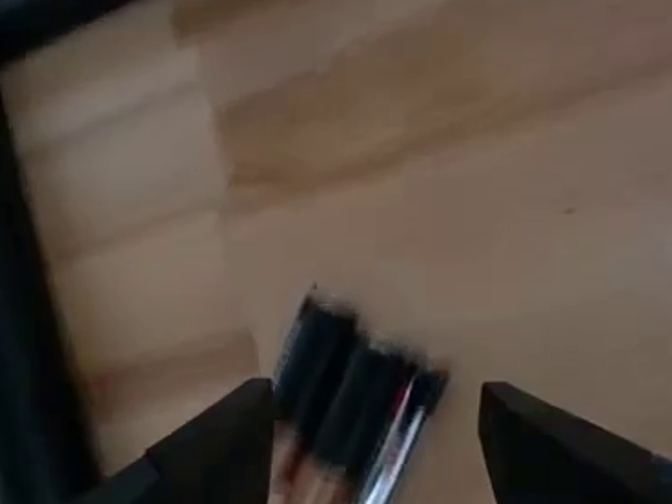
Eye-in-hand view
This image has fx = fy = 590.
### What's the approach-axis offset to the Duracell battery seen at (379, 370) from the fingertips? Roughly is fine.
about 0.03 metres

